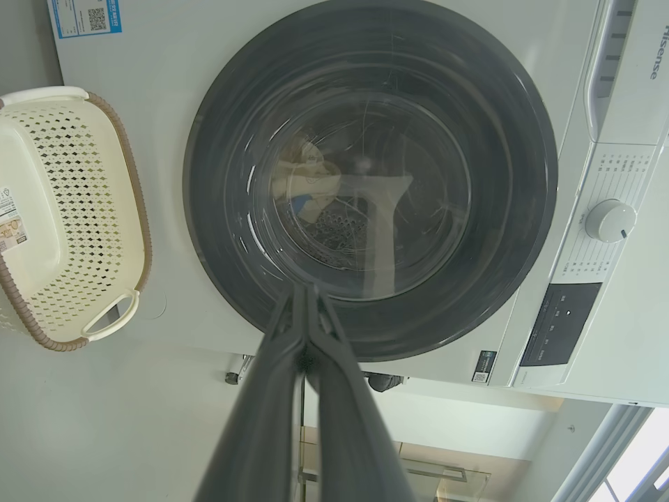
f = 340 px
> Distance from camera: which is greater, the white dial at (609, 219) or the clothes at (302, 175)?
clothes
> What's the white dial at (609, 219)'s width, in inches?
2.1
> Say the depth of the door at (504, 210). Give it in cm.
41.1
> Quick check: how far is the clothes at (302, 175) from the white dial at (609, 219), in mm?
414
